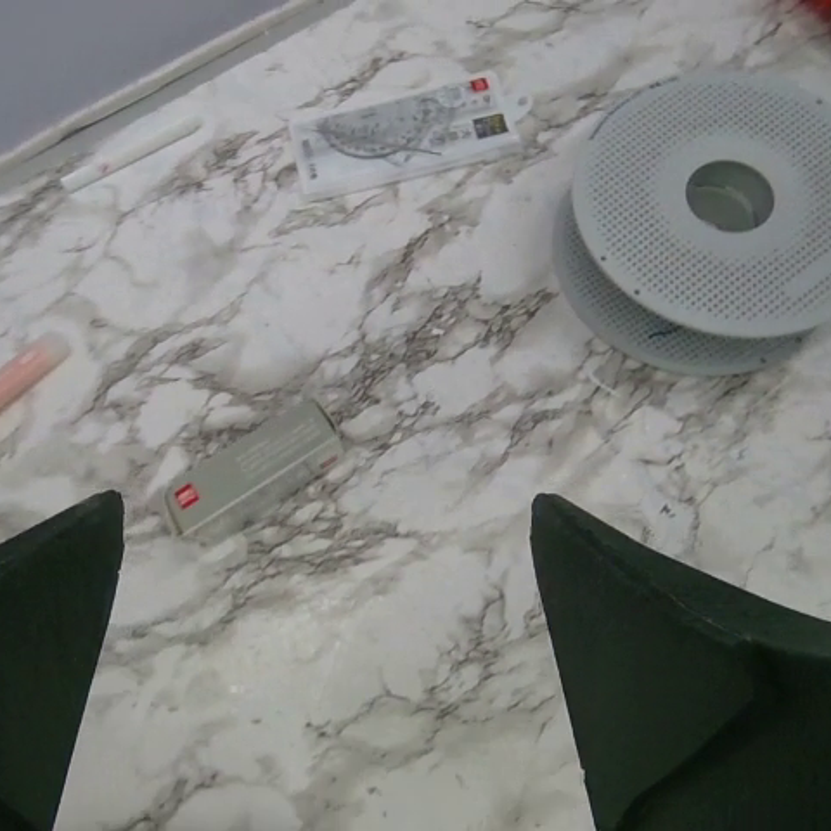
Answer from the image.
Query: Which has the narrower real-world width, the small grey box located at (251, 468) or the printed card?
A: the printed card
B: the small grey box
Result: B: the small grey box
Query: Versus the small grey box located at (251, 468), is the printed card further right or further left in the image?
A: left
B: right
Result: B: right
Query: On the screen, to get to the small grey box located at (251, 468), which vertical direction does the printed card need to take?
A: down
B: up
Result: A: down
